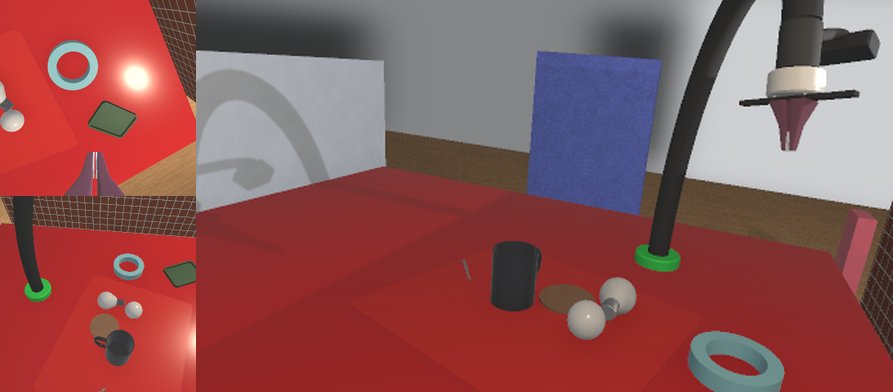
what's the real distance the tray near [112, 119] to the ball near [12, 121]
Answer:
0.269m
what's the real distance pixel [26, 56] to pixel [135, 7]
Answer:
0.262m
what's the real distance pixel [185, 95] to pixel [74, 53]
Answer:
0.358m
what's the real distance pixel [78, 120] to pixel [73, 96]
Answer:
0.080m
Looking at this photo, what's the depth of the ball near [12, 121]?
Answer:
0.406m
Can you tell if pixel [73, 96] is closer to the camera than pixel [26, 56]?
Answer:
no
